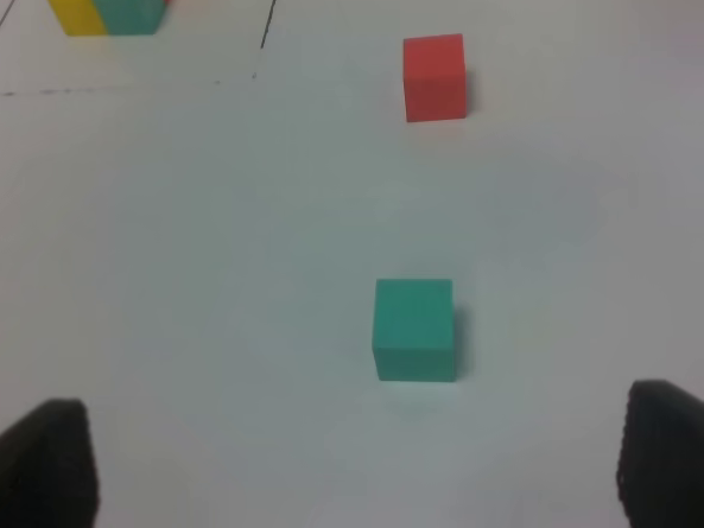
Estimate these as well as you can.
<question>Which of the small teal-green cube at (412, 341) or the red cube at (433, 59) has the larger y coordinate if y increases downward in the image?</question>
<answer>the small teal-green cube</answer>
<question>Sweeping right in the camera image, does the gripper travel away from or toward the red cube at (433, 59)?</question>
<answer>toward</answer>
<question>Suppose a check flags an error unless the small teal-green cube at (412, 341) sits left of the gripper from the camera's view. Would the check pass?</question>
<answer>no</answer>
